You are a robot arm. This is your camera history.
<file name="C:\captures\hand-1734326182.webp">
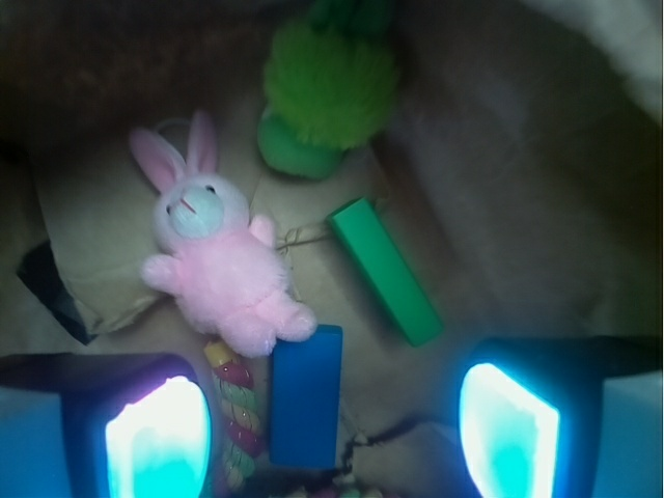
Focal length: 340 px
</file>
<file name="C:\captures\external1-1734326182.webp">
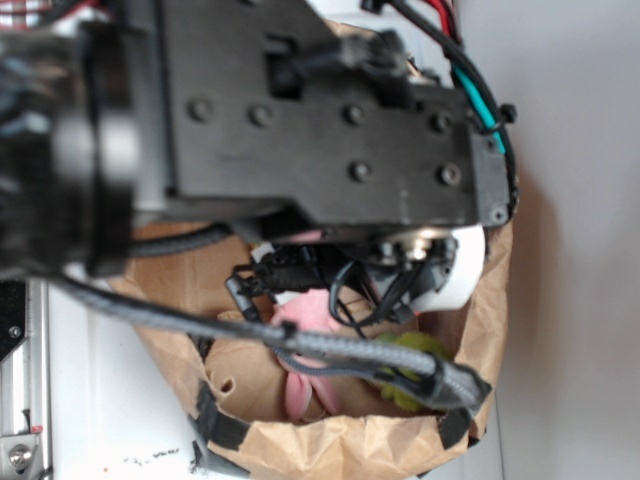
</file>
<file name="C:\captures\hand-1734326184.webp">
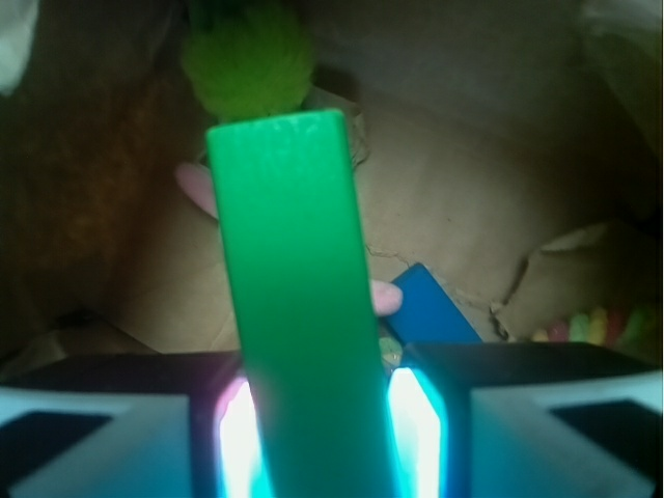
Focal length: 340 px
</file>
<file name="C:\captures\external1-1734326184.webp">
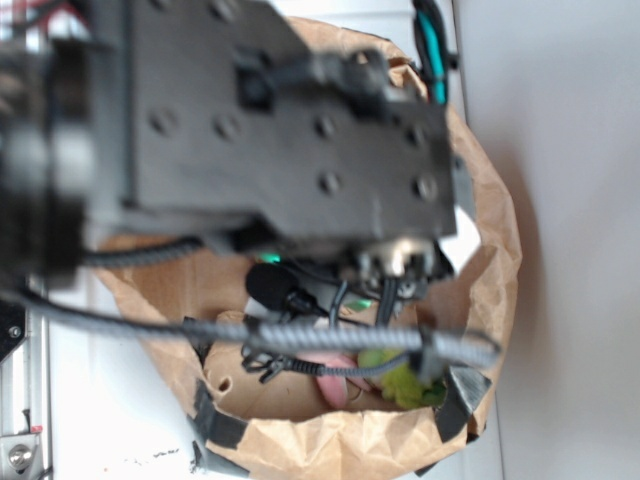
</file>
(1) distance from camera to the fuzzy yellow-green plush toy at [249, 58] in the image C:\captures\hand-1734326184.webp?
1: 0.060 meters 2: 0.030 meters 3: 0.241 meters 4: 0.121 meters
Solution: 4
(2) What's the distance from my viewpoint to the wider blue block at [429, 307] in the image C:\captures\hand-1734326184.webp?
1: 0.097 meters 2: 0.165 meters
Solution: 2
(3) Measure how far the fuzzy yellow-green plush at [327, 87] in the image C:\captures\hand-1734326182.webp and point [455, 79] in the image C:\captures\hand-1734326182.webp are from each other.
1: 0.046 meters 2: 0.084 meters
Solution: 1
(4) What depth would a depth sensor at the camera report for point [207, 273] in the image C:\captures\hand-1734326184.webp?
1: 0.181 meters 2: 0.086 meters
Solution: 1
